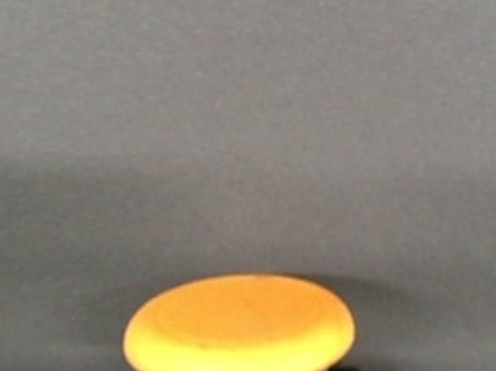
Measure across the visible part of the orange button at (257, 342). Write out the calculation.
Physical span ≈ 3.9 cm
Endpoints: (124, 342), (351, 342)
Apparent span = 351 - 124 = 227 px
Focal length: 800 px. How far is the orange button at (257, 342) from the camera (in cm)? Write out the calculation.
Depth = focal length · physical span / apparent span = 800 · 3.9 / 227 = 13.7 cm
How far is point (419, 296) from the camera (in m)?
0.163
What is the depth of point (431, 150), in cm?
15.9
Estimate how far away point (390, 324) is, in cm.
16.4
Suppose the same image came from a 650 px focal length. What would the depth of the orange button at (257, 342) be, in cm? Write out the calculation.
Depth = focal length · physical span / apparent span = 650 · 3.9 / 227 = 11.2 cm
